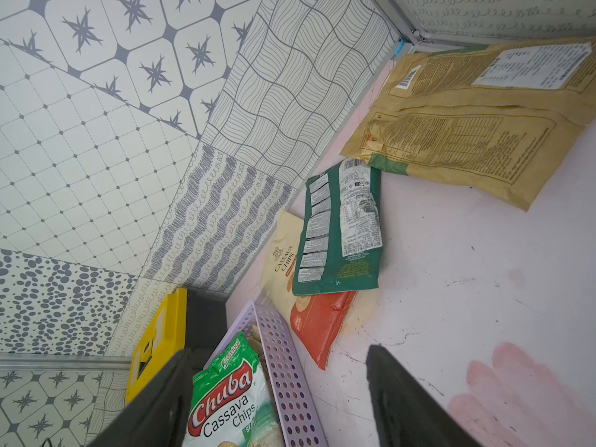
Q: From this vantage point, how far off is the spot at pixel (121, 34) in inches? Return JSON.
A: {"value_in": 15.5}
Q: Estimate the distance from the camera to the spot at pixel (10, 91). Report lengths in inches. Return JSON.
A: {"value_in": 14.8}
Q: Tell me the distance between the camera and the spot at pixel (301, 157). Report lengths in inches. Return JSON.
A: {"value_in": 26.0}
